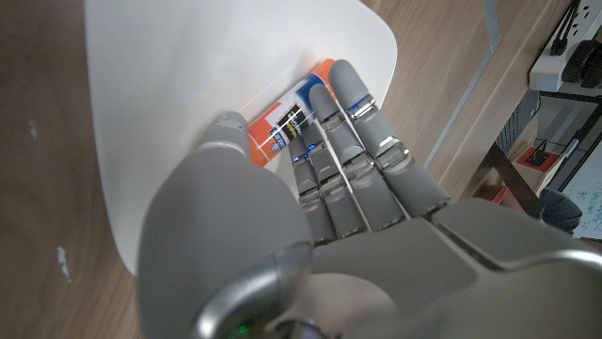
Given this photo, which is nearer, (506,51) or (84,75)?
(84,75)

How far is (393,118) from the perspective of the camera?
0.24m

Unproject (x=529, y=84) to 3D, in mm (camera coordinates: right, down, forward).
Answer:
(453, -175, 416)

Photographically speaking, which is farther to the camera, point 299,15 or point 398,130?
point 398,130

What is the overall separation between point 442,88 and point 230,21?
26.6cm

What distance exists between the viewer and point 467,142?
1.227 feet

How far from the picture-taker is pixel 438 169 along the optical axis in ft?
1.17

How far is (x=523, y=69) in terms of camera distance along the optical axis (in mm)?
372

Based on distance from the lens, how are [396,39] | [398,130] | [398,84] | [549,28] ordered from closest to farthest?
1. [396,39]
2. [398,84]
3. [398,130]
4. [549,28]

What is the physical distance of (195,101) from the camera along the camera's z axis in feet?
0.41

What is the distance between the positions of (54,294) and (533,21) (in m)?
0.62

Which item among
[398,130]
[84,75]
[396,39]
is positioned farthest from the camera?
[398,130]

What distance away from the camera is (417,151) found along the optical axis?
29.5 cm

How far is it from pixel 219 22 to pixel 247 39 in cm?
1.7

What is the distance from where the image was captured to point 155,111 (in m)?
0.12

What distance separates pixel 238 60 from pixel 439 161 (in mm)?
345

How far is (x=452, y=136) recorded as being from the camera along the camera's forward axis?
0.33 m

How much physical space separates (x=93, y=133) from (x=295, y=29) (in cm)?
13.1

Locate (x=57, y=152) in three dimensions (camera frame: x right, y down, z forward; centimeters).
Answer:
(-12.8, -1.3, 10.9)

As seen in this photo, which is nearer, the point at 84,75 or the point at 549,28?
the point at 84,75

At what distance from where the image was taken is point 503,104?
0.39 m

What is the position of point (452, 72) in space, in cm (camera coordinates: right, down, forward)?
(19.1, -12.6, 26.4)

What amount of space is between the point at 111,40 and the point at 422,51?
0.846 ft
